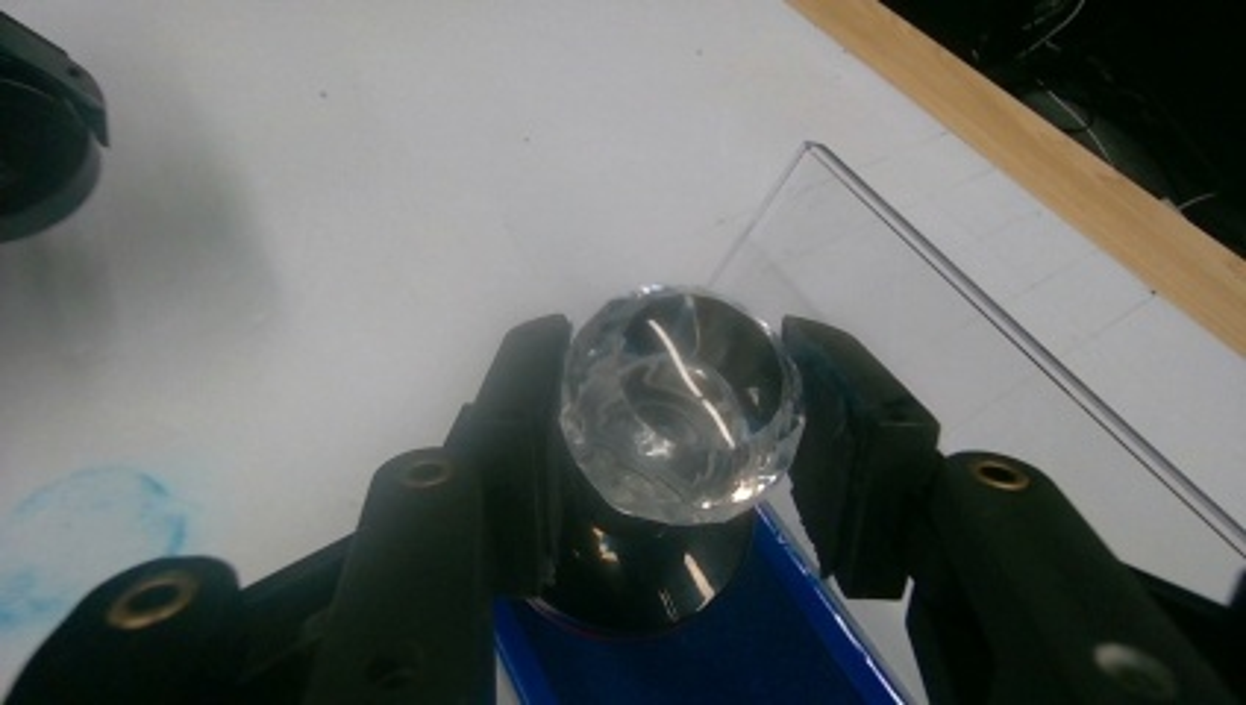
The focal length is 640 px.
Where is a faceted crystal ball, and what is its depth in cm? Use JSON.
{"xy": [680, 418], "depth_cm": 9.2}
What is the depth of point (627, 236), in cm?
26.2
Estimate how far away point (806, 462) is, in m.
0.094
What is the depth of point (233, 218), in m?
0.244
